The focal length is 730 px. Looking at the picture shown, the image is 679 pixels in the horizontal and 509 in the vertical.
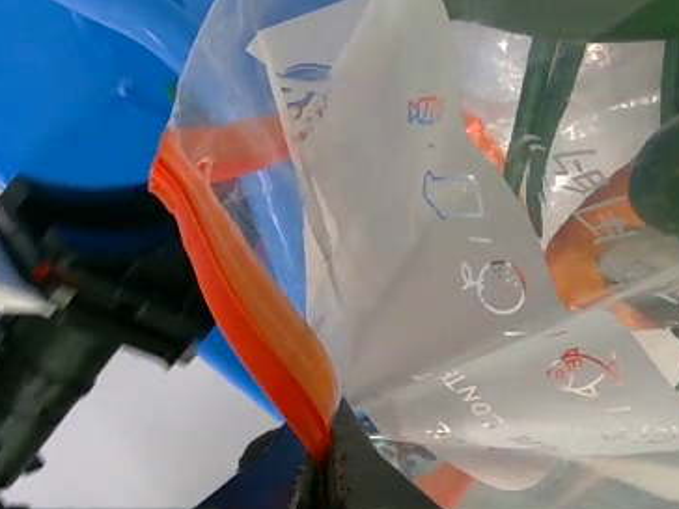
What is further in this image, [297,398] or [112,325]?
[112,325]

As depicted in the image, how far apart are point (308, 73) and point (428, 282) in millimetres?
59

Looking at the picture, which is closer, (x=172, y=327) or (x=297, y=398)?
(x=297, y=398)

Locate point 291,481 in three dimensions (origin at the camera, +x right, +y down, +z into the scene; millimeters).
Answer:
(-6, 29, 91)

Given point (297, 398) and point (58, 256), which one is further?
point (58, 256)

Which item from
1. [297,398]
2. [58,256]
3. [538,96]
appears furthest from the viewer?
[58,256]

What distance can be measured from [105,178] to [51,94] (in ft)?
0.237

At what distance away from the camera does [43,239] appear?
0.308m

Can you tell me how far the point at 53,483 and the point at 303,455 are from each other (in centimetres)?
89.4

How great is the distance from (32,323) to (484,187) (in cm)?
23.3

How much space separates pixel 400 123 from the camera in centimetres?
18.4

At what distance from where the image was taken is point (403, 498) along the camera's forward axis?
0.084 m

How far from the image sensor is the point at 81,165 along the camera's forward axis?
1.847ft

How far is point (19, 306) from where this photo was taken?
0.307 metres

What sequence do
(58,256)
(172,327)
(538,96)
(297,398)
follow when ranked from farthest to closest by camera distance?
(172,327) → (58,256) → (538,96) → (297,398)

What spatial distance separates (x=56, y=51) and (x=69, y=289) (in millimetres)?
285

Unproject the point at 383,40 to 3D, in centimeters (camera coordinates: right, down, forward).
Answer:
(1.1, -5.4, 18.7)

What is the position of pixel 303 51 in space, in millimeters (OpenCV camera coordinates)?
(-9, -51, 184)

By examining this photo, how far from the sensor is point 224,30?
19.1 cm

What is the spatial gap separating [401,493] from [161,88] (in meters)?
0.503

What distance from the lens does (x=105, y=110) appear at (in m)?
0.579

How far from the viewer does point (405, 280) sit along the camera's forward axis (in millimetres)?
175

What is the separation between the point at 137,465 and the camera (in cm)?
94.9
